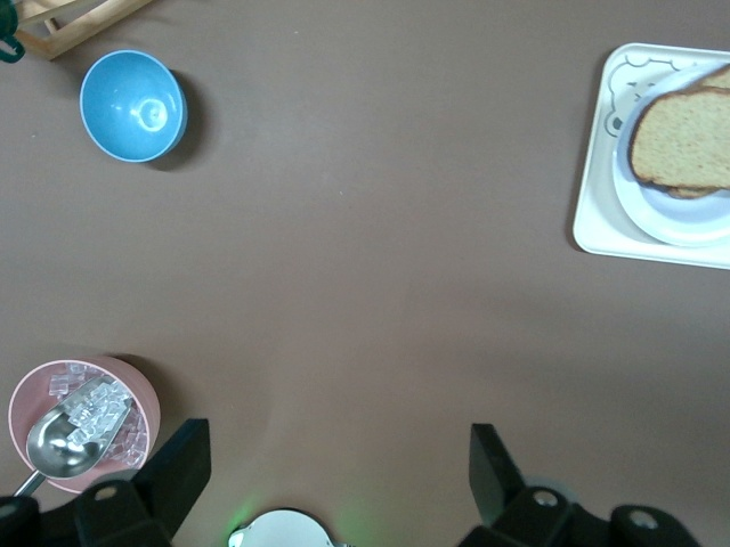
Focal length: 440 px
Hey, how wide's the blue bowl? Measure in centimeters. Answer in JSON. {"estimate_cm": 13.1}
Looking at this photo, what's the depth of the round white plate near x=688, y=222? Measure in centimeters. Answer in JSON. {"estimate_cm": 59.0}
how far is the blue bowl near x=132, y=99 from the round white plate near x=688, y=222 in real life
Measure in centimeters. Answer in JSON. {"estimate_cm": 76.3}
